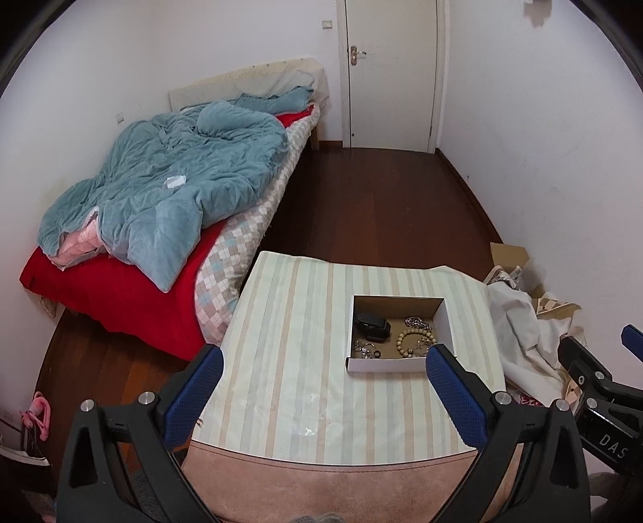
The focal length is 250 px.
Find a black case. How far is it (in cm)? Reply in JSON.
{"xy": [373, 325], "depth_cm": 42.1}
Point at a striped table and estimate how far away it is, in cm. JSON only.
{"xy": [289, 362], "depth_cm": 43.3}
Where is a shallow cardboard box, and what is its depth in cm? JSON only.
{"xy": [386, 365], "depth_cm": 37.5}
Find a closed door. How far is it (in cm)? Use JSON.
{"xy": [392, 73], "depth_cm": 158.6}
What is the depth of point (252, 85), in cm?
170.4
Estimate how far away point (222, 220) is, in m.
0.672
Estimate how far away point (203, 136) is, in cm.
114.0
